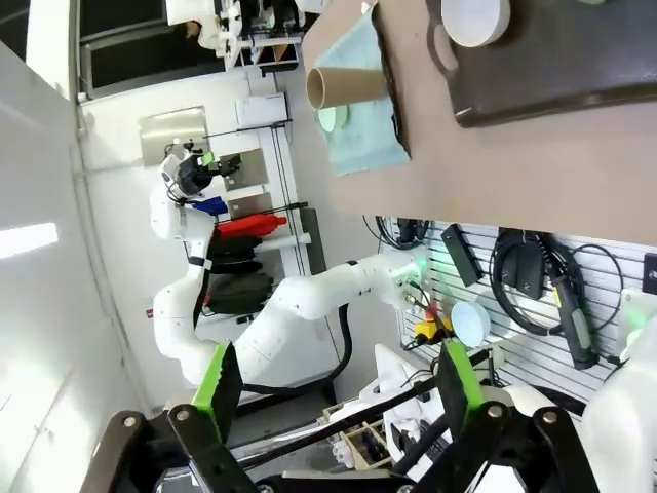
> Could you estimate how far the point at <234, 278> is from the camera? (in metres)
4.14 m
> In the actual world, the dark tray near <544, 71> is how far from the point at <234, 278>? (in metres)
4.04 m
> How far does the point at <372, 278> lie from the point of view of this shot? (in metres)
1.03 m
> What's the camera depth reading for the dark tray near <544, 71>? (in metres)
0.38 m
